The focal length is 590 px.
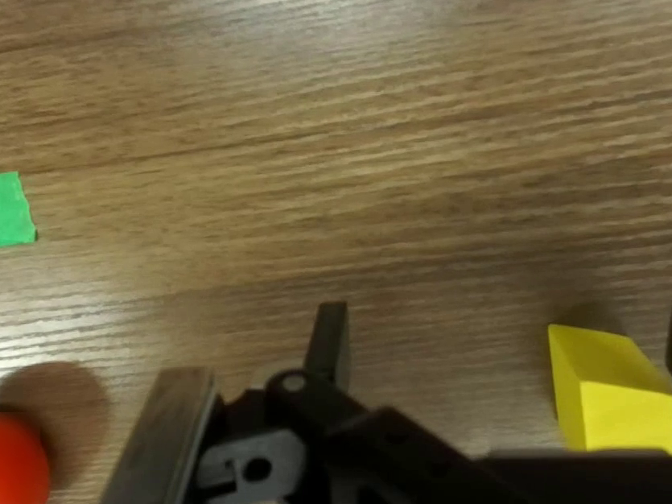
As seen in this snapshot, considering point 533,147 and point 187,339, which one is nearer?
point 533,147

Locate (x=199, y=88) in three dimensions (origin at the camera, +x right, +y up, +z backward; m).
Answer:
(-0.042, 0.051, -0.189)

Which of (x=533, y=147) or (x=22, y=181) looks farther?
(x=22, y=181)

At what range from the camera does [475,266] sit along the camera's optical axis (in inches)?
7.50

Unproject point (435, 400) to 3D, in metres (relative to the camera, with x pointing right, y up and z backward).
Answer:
(0.035, -0.052, -0.204)

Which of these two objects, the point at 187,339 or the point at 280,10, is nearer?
the point at 280,10

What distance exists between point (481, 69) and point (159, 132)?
0.336ft

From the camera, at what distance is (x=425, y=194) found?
0.187 meters

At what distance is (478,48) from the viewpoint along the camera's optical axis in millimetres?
174

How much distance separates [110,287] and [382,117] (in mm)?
109

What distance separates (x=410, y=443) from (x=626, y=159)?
0.131 meters

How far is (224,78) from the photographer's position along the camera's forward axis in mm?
187

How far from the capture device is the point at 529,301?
19.1 centimetres

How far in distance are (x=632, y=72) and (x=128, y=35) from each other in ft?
0.501

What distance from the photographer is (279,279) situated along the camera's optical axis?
0.661ft

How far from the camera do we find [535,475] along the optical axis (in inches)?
3.44

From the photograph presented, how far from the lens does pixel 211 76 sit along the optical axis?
188 millimetres
